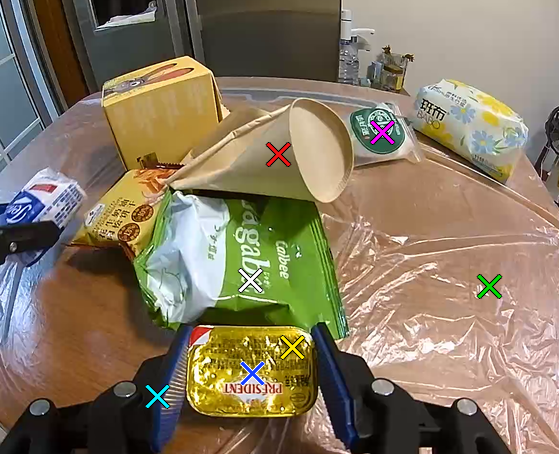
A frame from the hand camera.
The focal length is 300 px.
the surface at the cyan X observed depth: 0.07 m.
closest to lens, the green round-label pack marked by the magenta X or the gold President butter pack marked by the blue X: The gold President butter pack.
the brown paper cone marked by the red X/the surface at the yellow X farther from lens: The brown paper cone marked by the red X.
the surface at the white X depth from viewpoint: 0.13 m.
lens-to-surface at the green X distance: 0.16 m.
